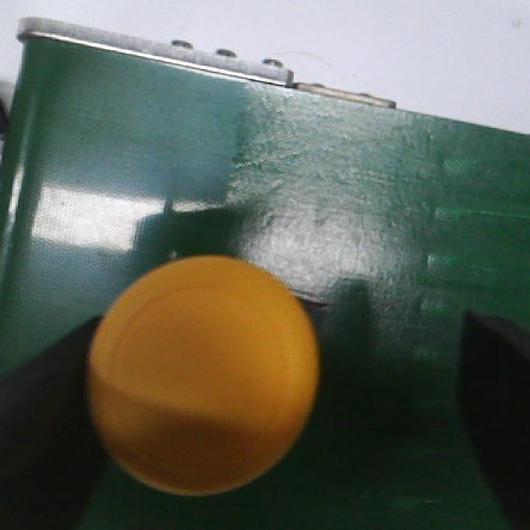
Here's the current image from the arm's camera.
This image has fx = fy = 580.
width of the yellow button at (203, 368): 3.8 centimetres
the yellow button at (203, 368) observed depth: 9.6 centimetres
